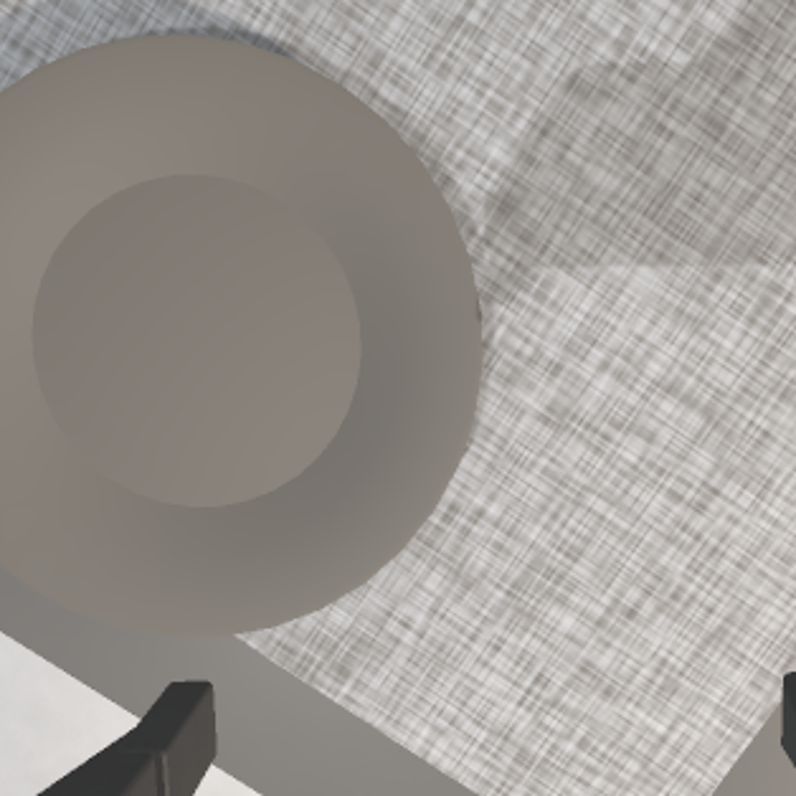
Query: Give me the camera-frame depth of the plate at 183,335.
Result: 13.2 in.
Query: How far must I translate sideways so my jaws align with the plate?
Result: 5.5 in left.
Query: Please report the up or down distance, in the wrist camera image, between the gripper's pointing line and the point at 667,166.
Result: 4.9 in up.
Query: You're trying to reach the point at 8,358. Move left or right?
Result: Left.
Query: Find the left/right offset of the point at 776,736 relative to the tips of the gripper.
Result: 5.2 in right.
